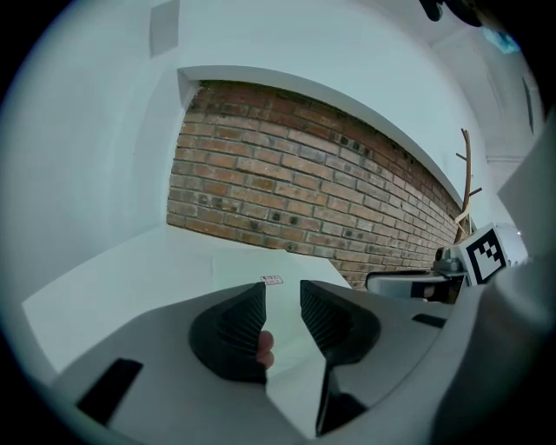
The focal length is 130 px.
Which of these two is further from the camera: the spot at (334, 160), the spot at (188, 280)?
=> spot at (334, 160)
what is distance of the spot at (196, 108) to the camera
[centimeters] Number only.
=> 42
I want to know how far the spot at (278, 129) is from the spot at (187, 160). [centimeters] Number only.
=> 40
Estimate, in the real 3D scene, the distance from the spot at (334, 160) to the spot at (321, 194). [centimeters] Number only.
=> 16
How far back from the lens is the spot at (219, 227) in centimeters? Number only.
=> 53
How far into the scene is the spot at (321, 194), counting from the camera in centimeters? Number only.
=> 55
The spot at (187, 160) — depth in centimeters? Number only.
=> 47
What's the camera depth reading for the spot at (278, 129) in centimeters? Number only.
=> 48
